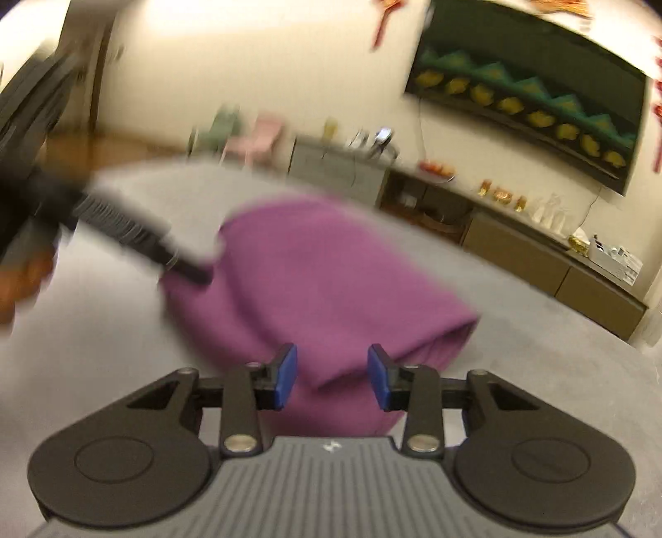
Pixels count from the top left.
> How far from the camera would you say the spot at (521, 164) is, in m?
1.409 m
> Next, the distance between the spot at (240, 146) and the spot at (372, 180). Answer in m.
1.025 m
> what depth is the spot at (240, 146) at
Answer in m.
1.921 m
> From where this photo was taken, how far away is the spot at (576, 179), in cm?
126.1 cm
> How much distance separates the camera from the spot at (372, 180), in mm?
1551 mm
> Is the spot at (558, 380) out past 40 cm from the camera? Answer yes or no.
No
